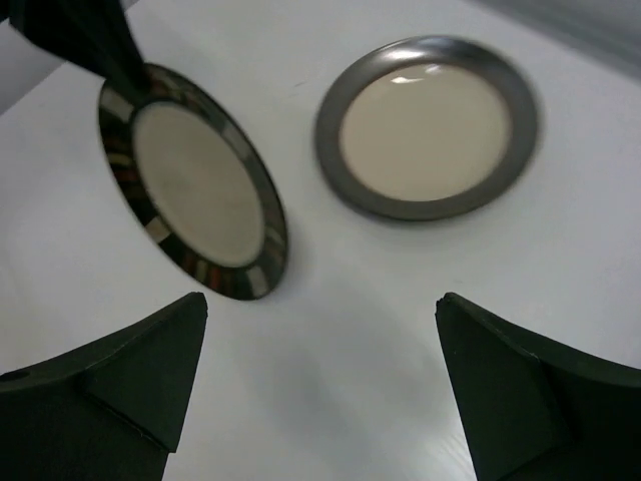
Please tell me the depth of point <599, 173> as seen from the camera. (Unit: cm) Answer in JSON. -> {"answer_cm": 36.9}
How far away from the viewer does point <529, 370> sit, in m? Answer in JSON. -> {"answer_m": 0.083}
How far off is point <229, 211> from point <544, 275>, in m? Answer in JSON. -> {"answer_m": 0.278}
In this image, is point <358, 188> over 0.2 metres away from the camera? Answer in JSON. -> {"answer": true}
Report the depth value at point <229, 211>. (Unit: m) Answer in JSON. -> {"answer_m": 0.319}
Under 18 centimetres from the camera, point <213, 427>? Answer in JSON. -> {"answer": false}
